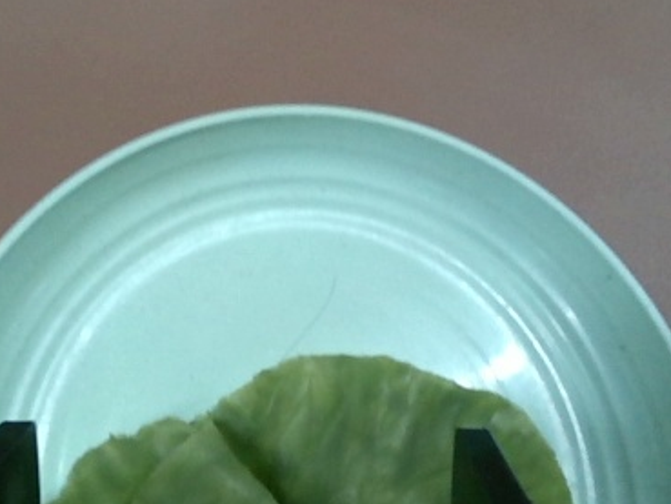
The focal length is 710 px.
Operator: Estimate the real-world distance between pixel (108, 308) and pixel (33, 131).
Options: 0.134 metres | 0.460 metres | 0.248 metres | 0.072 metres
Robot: 0.072 metres
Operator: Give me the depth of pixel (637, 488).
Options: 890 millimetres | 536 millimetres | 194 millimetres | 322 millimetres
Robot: 194 millimetres
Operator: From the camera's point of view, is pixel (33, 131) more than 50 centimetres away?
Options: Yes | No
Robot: No
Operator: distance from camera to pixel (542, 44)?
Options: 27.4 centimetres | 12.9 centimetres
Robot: 27.4 centimetres
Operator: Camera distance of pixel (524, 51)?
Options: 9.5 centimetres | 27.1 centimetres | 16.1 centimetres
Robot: 27.1 centimetres
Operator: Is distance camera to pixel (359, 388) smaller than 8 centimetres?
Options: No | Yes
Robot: No
